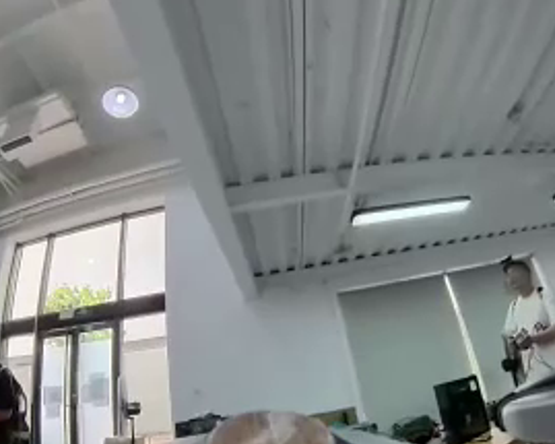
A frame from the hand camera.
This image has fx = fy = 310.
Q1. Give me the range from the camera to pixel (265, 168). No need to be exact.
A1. 261 cm

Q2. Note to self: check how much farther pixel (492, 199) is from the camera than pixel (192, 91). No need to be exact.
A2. 188 cm

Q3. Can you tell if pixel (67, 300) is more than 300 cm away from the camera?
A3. yes

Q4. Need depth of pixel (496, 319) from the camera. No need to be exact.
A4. 411 cm

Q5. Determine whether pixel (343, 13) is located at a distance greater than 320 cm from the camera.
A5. no

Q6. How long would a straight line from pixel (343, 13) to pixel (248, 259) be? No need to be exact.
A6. 287 cm

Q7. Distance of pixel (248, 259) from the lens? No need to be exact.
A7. 387 cm

